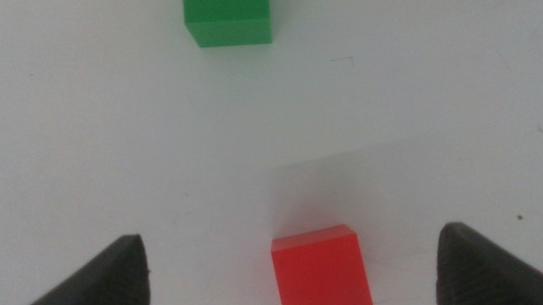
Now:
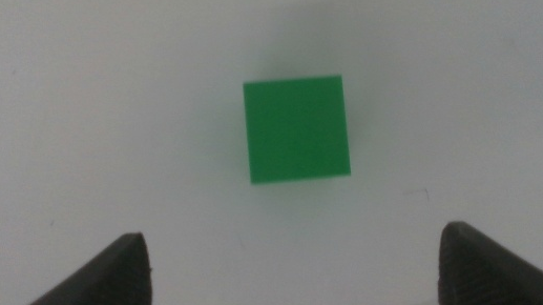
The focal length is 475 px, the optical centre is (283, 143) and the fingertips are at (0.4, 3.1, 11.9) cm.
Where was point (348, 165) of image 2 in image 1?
[268, 15]
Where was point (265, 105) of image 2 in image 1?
out of view
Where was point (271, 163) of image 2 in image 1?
[201, 6]
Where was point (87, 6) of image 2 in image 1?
out of view
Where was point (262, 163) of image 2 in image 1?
[193, 4]
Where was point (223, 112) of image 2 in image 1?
out of view
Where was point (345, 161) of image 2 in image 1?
[265, 10]
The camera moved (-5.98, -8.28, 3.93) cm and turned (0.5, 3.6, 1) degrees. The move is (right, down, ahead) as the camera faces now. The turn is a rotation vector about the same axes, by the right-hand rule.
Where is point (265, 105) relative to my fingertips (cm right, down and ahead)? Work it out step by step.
Same point in image 1: out of view, so can't triangulate
Estimated depth ~ 22.2 cm
Right of the camera = (x - centre x) * depth / focal length = (265 - 283) * 22.2 / 475 = -0.8 cm
Down from the camera = (y - centre y) * depth / focal length = (105 - 143) * 22.2 / 475 = -1.8 cm
From the fingertips = (right, down, depth) - fingertips = (-0.8, -1.8, 22.2) - (0.4, 3.1, 11.9) = (-1.2, -4.9, 10.3) cm
If I closed now, would that point be between the fingertips? no
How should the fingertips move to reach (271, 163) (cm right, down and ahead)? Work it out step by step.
Same point in image 1: (201, 6)
Lens distortion: small
Corrected for the turn = (201, 6) rotated by (-0.5, -3.6, -1) degrees = (168, 10)
Shift in y = 10 - 163 = -153 px
Pixels from centre = 10 - 143 = -133 px
Depth = (focal length * move down - pixels from centre * move ahead) / shift = (475 * (-8.28) - (-133) * 3.93) / (-153) = (-3933 - (-522.69)) / (-153) = -3410.31 / (-153) = 22.3 cm
Right of the camera = (x - centre x) * depth / focal length = (271 - 283) * 22.3 / 475 = -0.6 cm
Down from the camera = (y - centre y) * depth / focal length = (163 - 143) * 22.3 / 475 = 0.9 cm
From the fingertips = (right, down, depth) - fingertips = (-0.6, 0.9, 22.3) - (0.4, 3.1, 11.9) = (-1.0, -2.2, 10.4) cm
If I closed now, would that point be between the fingertips? no
